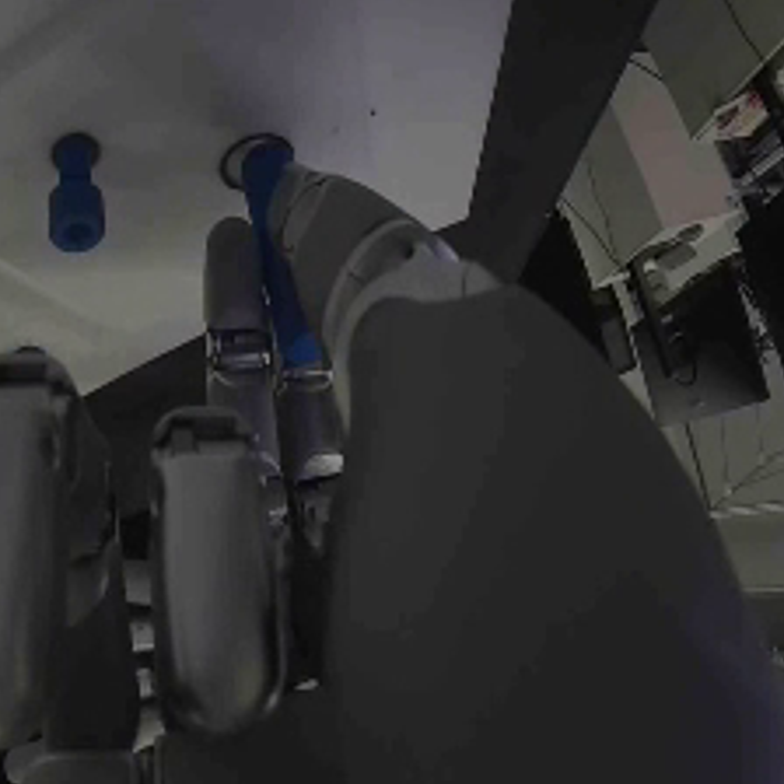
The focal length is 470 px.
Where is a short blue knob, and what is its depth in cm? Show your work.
Position in the image: (82, 194)
Opposite edges: (77, 134), (77, 253)
Size in pixels = 253 - 134 = 119 px
True size ≈ 2.4 cm
Distance = focal length * true size / size in pixels = 470 * 2.4 / 119 = 9.5 cm
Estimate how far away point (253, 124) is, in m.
0.116
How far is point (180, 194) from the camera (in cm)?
12.7
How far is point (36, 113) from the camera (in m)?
0.079
